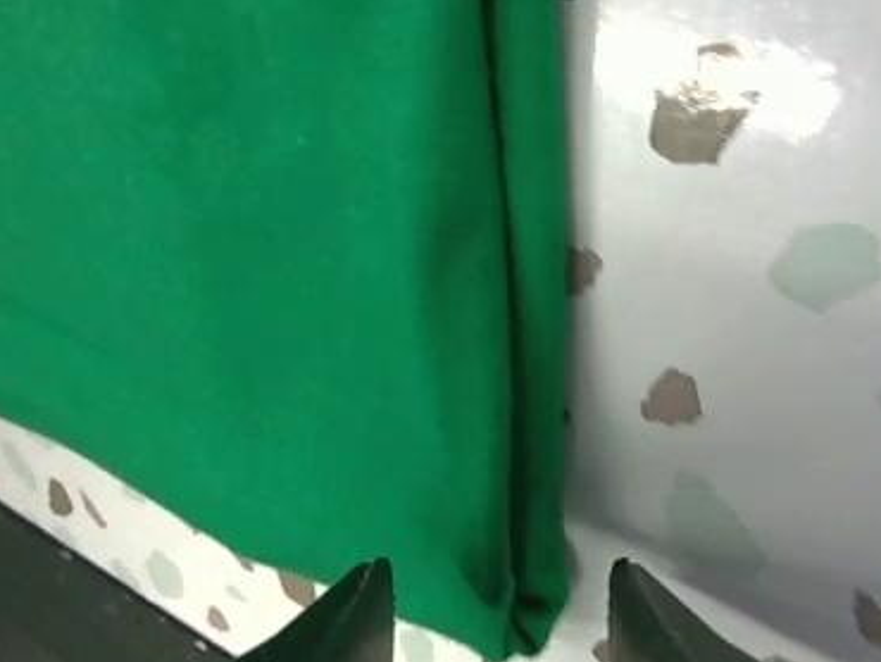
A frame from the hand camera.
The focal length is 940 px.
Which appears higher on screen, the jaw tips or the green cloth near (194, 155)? the green cloth near (194, 155)
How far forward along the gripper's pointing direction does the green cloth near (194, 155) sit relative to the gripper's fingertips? 5.7cm
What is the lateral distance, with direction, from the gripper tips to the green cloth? left 5.1cm
